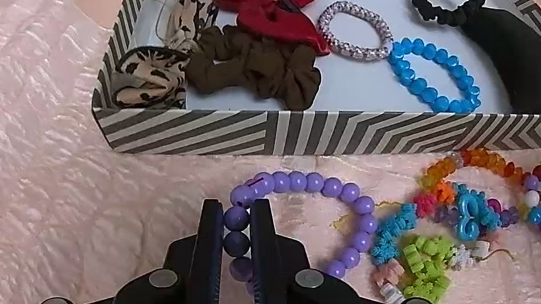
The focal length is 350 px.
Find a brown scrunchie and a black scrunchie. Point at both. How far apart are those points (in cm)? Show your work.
Brown scrunchie: pixel (232, 56), depth ≈ 18.8 cm
Black scrunchie: pixel (532, 72), depth ≈ 17.3 cm
Gap in the image plane ≈ 19.9 cm
Depth gap = 18.8 − 17.3 = 1.5 cm
Total distance = √(gap in the image plane² + depth gap²) = √(19.9² + 1.5²) = 20.0 cm
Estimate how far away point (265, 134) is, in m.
0.155
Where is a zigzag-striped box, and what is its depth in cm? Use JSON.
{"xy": [133, 131], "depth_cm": 15.6}
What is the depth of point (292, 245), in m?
0.095
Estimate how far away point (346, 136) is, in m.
0.155
